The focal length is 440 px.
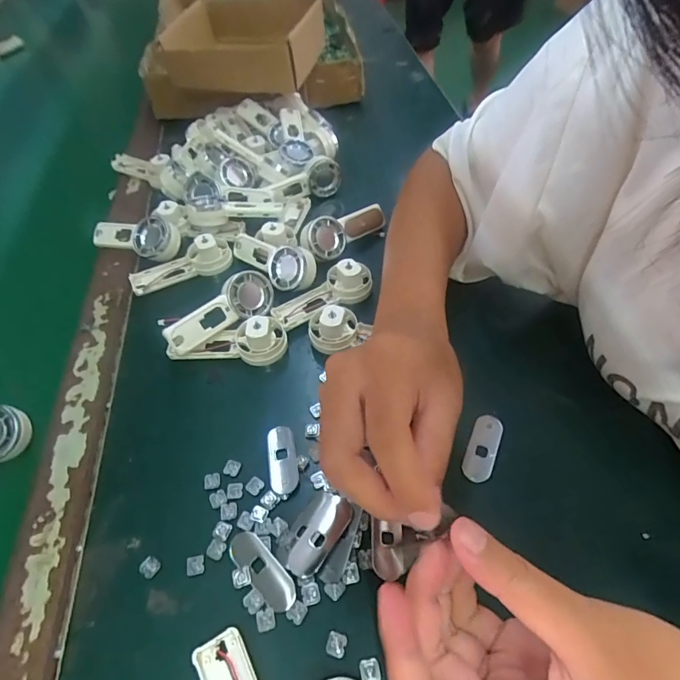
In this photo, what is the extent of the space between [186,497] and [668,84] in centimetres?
34.6

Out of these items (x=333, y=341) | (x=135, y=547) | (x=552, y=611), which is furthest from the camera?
(x=333, y=341)

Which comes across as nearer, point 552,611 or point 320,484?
point 552,611

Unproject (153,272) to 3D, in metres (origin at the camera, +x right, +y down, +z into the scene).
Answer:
(-0.172, -0.062, 0.404)

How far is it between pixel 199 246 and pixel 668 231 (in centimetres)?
34.8

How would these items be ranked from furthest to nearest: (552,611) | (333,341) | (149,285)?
(149,285) → (333,341) → (552,611)

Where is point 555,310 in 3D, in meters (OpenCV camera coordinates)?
(0.183, -0.025, 0.373)

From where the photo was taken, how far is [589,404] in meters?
0.33

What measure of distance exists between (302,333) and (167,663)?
22.8cm

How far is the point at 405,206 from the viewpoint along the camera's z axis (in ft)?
1.25

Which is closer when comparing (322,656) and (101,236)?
(322,656)

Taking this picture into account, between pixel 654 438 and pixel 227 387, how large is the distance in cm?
31.6

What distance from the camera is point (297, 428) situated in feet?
1.02

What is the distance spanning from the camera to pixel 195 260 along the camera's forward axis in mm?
409

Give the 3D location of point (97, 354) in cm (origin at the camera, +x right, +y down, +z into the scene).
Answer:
(-19.7, 1.2, 35.7)

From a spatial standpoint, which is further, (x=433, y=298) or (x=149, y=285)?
(x=149, y=285)

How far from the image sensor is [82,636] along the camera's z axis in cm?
24.0

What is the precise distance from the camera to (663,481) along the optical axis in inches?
11.93

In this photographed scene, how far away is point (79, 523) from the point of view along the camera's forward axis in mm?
276

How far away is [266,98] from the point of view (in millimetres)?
527

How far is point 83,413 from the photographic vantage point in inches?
12.74

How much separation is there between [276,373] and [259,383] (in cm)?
1.6

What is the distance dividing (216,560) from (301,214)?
0.33 meters
